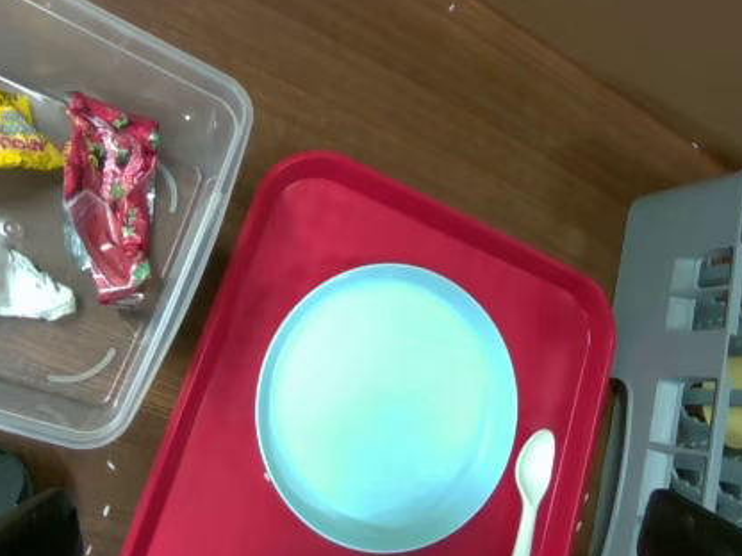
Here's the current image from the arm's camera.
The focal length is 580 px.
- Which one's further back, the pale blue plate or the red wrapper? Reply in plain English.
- The pale blue plate is further away.
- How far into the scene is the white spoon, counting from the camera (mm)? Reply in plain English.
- Roughly 424 millimeters.
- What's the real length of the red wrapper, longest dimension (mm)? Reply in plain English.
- Around 109 millimeters, longest side.
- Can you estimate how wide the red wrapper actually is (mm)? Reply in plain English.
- Somewhere near 46 millimeters.
